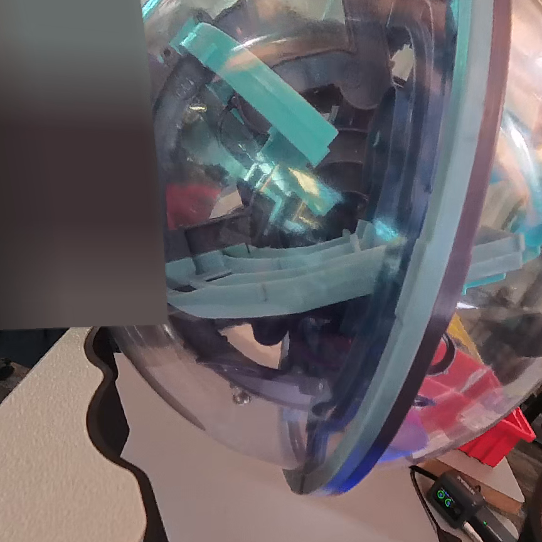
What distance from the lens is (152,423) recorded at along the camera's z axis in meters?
0.645

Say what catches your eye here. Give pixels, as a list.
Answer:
- flat ring [456,201]

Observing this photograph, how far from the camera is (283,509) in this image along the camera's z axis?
0.602 m

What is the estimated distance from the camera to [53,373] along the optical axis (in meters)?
0.107

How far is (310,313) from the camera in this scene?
11.1 centimetres

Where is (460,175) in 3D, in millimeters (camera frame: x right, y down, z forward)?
(31, -15, 81)

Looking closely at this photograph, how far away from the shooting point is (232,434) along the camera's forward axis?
0.117 meters

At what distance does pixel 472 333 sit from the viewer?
0.321 feet

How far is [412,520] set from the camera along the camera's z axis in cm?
69.2

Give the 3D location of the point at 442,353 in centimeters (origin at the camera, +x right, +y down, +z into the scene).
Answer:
(3.5, 1.7, 9.7)

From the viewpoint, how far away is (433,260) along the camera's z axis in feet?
0.265
